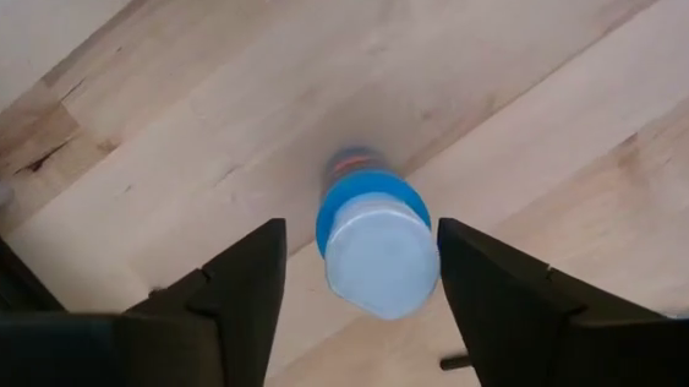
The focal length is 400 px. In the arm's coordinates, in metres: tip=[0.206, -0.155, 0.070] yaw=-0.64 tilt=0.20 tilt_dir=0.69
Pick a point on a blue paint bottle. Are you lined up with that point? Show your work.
Blue paint bottle: pixel (379, 240)
Where the gripper would land: (364, 239)
Offset right in the picture ≈ 0.003 m
Offset up in the picture ≈ 0.003 m
Picture right, in the arm's axes = (cos(yaw), sin(yaw)) = (cos(-0.64), sin(-0.64)) = (0.802, -0.597)
Picture up, in the arm's axes = (-sin(yaw), cos(yaw)) = (0.597, 0.802)
Move = offset right × picture right + offset up × picture up = 0.003 × (0.802, -0.597) + 0.003 × (0.597, 0.802) = (0.004, 0.001) m
Target = tip + move = (0.206, -0.155) + (0.004, 0.001) = (0.210, -0.154) m
Distance to move = √(0.004² + 0.001²) = 0.004 m
Lined up (within 0.02 m)? 0.004 < 0.02, so yes
